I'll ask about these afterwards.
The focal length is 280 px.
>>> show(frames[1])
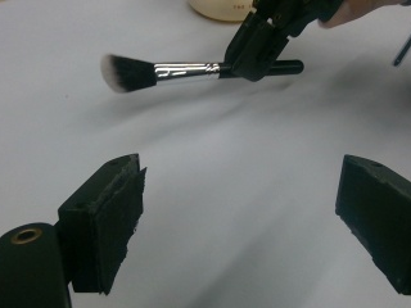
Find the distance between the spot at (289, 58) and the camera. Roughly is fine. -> I'd say 0.28 metres.
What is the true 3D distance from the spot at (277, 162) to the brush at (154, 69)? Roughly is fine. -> It comes to 0.11 metres.
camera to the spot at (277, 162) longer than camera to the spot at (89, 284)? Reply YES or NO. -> YES
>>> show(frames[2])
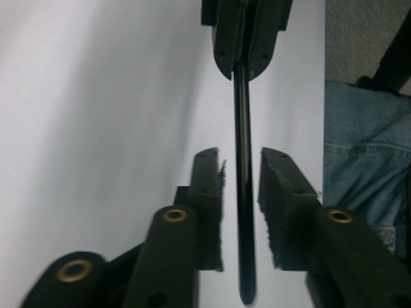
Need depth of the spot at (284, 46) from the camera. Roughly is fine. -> 0.22 metres from the camera.
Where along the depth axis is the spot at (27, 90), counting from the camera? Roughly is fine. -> I'd say 0.20 metres.
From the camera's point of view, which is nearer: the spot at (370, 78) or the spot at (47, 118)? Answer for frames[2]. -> The closer one is the spot at (47, 118).
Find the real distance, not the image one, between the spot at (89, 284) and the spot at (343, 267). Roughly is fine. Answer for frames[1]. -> I get 0.14 metres.
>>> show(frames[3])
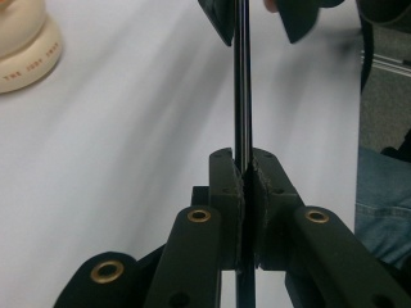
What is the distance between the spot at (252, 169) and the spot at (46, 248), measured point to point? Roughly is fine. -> That's roughly 0.16 metres.
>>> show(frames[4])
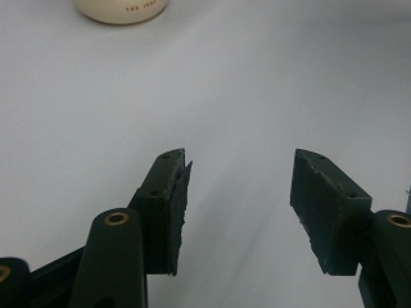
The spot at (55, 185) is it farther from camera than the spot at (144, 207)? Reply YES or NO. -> YES
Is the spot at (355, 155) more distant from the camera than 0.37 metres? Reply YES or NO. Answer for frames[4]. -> NO
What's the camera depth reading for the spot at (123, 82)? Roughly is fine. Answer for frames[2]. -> 0.21 metres or so.
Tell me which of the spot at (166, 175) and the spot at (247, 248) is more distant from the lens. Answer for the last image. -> The spot at (247, 248) is further.
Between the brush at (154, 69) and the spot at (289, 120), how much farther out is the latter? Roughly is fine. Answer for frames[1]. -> My estimate is 0.03 metres.
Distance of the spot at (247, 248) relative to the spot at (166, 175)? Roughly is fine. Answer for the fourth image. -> About 0.11 metres, straight-line.
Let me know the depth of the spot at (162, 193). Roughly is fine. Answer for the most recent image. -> Roughly 0.08 metres from the viewpoint.
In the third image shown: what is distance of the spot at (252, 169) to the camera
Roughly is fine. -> 0.10 metres from the camera.
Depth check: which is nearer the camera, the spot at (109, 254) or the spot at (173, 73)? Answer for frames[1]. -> The spot at (109, 254).
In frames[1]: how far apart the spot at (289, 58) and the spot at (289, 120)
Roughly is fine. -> ~0.09 metres
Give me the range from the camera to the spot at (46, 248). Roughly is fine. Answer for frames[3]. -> It's roughly 0.18 metres from the lens.
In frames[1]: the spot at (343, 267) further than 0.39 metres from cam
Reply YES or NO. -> NO
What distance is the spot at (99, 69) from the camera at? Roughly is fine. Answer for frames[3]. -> That's 0.26 metres.
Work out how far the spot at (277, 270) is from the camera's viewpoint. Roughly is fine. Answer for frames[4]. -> The camera is 0.17 metres from the spot at (277, 270).
